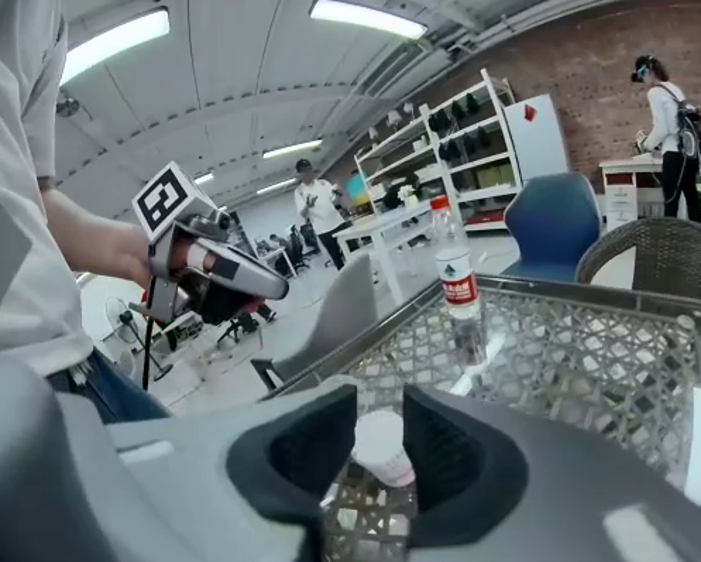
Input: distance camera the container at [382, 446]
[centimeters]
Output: 15.6 centimetres
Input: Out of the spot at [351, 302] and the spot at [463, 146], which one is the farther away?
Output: The spot at [463, 146]
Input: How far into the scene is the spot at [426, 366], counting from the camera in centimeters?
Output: 32.4 centimetres
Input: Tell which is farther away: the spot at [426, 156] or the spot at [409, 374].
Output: The spot at [426, 156]
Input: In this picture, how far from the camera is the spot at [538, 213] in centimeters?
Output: 72.2 centimetres
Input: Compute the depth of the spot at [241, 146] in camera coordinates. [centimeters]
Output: 364.0 centimetres
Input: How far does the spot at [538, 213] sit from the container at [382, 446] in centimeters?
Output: 109.8 centimetres
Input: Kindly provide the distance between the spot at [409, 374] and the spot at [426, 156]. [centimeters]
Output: 383.7 centimetres
